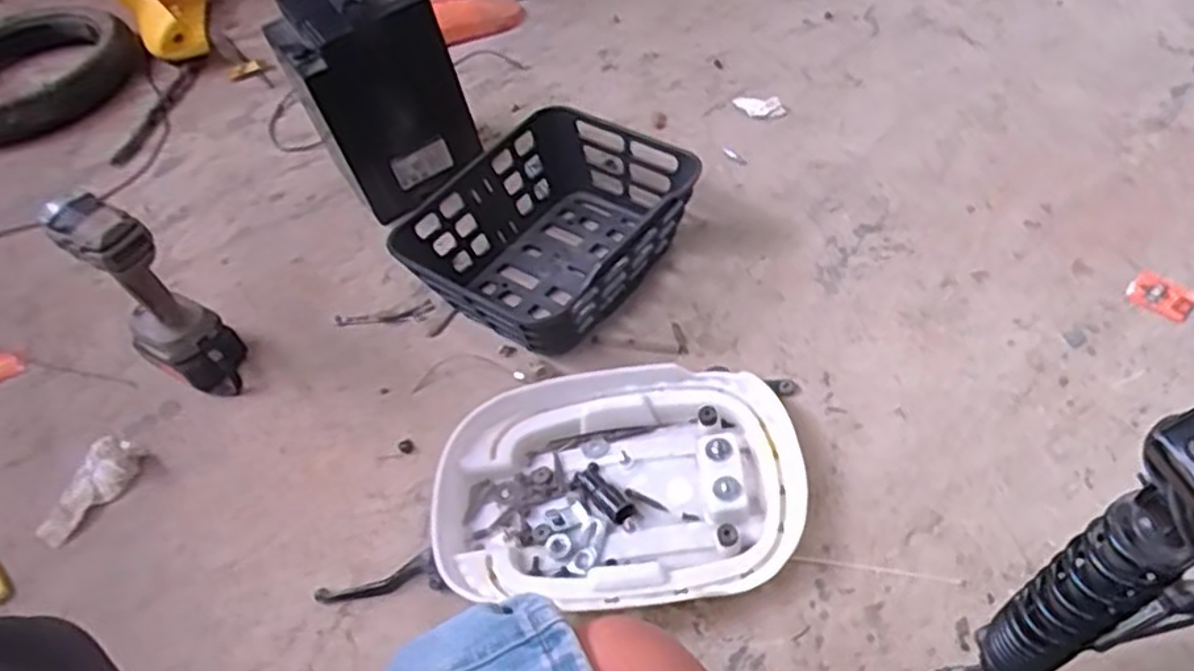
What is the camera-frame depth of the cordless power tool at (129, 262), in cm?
86.4
